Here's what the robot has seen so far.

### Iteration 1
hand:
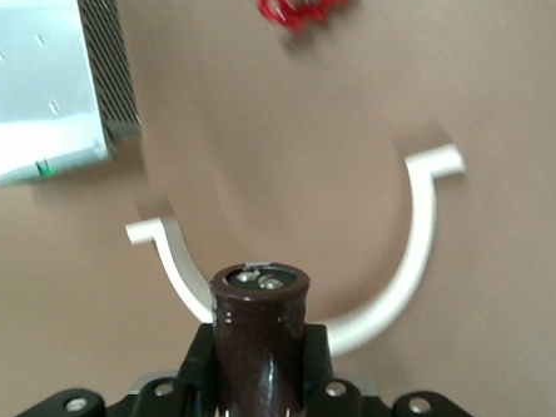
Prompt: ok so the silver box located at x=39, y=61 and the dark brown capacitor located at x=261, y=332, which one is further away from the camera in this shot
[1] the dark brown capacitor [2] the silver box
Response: 2

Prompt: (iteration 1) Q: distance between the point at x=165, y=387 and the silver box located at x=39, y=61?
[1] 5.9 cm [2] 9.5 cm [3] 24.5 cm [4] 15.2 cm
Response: 3


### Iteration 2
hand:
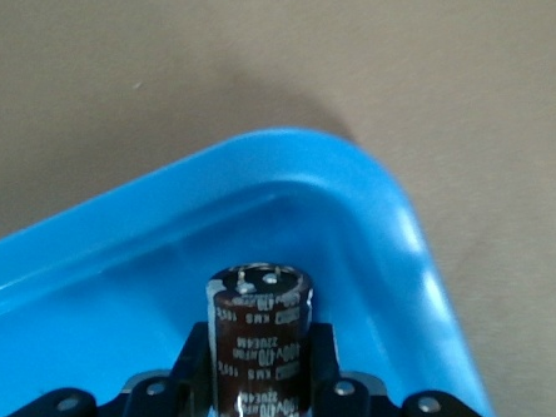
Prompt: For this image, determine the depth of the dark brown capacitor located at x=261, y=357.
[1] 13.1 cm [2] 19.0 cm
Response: 1

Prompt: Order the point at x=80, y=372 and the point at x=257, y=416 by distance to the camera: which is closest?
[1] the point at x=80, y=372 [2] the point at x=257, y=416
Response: 2

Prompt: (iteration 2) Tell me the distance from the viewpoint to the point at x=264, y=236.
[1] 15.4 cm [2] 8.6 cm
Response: 1

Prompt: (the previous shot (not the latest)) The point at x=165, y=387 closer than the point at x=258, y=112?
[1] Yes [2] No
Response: 1

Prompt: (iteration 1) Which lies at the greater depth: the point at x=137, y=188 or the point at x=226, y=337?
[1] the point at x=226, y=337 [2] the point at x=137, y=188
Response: 2

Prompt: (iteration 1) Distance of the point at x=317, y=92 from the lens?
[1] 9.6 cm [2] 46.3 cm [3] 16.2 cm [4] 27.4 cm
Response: 4

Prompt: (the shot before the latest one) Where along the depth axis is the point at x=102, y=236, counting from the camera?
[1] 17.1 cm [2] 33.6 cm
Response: 2

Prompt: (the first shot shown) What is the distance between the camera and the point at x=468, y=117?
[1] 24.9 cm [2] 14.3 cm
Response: 1

